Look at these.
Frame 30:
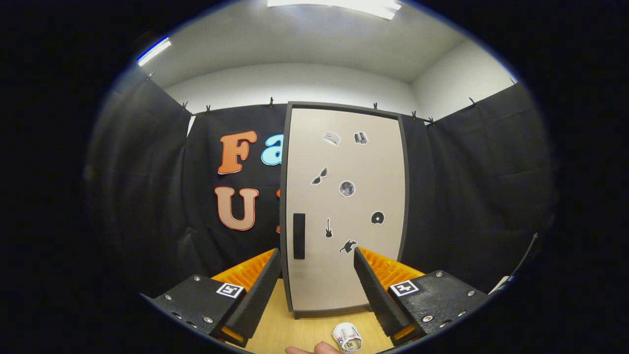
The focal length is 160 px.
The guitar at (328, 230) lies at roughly 15.5in from the camera.
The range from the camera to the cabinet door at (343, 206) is 15.7in.
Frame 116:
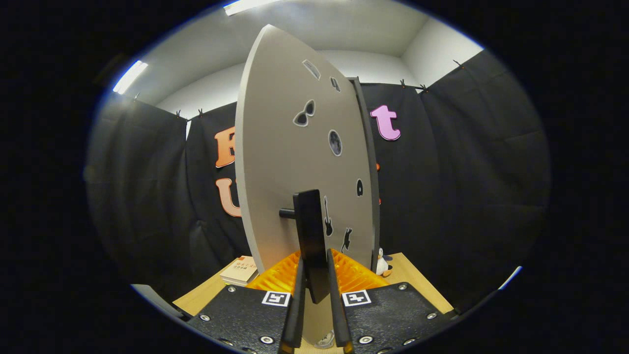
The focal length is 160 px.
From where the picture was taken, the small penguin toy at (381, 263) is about 24.0in away.
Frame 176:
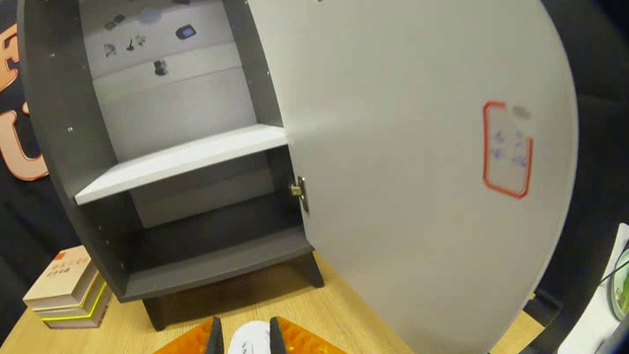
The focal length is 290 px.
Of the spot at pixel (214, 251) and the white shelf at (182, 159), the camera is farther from the spot at pixel (214, 251).
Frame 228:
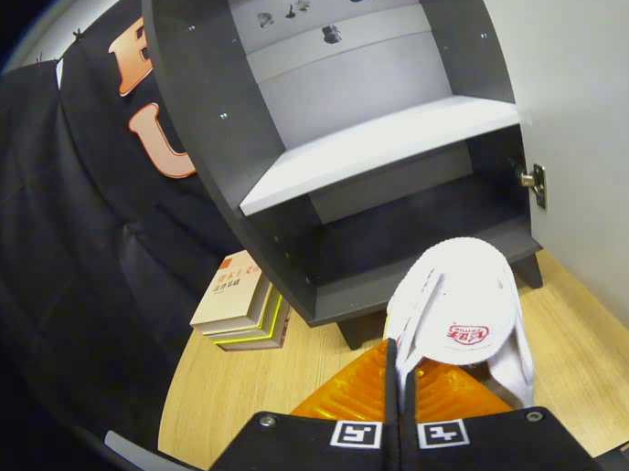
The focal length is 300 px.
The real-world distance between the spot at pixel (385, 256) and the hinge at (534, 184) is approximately 9.9in.
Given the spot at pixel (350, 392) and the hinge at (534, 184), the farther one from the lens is the hinge at (534, 184).
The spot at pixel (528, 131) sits 9.7in from the camera.
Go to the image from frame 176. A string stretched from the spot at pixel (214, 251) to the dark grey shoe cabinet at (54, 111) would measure 15.0in.
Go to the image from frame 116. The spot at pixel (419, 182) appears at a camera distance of 33.5in.
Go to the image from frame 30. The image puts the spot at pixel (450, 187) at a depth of 34.2in.
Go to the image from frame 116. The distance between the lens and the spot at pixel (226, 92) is 38.5in.
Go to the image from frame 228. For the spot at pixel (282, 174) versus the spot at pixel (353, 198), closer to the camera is the spot at pixel (282, 174).
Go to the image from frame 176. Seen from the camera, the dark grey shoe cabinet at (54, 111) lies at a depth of 11.1in.
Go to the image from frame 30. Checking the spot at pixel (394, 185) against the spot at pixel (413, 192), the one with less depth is the spot at pixel (394, 185).
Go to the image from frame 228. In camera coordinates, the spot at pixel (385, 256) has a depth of 17.8in.
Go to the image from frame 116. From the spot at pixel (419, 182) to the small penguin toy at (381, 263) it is 23.0in.
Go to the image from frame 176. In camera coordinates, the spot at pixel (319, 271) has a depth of 19.7in.
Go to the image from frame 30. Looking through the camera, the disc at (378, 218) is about 16.0in away.
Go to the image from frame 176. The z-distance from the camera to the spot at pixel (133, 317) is 15.9in.
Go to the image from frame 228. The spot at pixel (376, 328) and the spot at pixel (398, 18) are 24.6in apart.
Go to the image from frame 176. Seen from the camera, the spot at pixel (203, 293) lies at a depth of 18.5in.
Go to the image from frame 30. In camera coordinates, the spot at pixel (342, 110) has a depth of 16.6in.
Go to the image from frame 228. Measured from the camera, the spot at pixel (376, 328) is 17.8in away.
